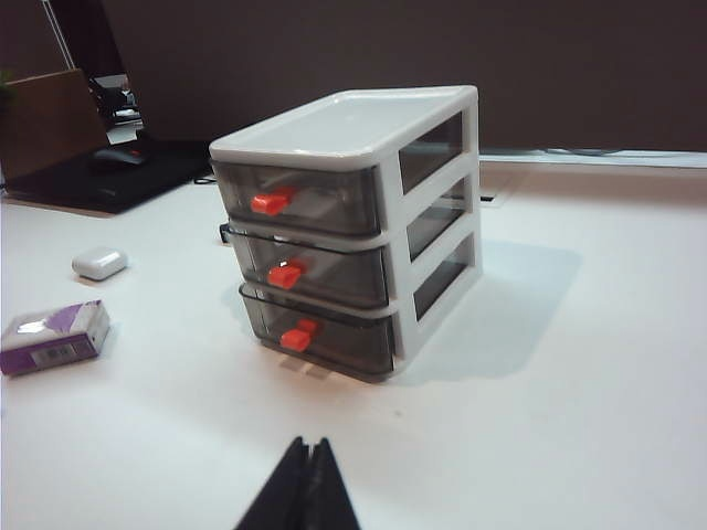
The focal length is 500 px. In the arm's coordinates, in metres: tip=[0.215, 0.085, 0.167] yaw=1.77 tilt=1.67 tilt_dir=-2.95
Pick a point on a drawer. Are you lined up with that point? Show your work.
Drawer: at (315, 334)
Spot straight below the gripper: below the image
Offset right in the image ≈ -0.042 m
Offset up in the image ≈ 0.223 m
Image right, in the arm's axes = (cos(yaw), sin(yaw)) = (cos(1.77), sin(1.77)) = (-0.198, 0.980)
Image up, in the arm's axes = (-sin(yaw), cos(yaw)) = (-0.980, -0.198)
Move = offset right × image right + offset up × image up = -0.042 × (-0.198, 0.980) + 0.223 × (-0.980, -0.198) = (-0.210, -0.085) m
New position = tip + move = (0.215, 0.085) + (-0.210, -0.085) = (0.005, 0.000) m
Distance to move = √((-0.210)² + (-0.085)²) = 0.227 m
Lined up (within 0.02 m)? 0.227 ≥ 0.02, so no
